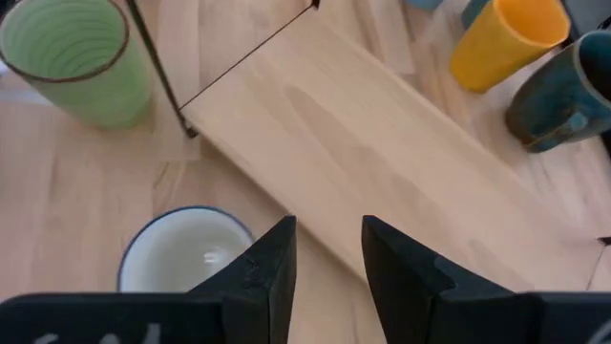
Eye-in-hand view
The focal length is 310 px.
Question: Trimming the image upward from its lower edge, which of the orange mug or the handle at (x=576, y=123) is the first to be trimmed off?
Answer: the handle

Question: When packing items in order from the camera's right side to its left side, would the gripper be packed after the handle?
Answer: yes

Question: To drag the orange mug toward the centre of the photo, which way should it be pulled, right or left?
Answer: left

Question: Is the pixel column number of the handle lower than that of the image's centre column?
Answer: no

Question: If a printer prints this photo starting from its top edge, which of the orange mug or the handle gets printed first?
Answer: the orange mug

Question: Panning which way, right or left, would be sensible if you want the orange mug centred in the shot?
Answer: right

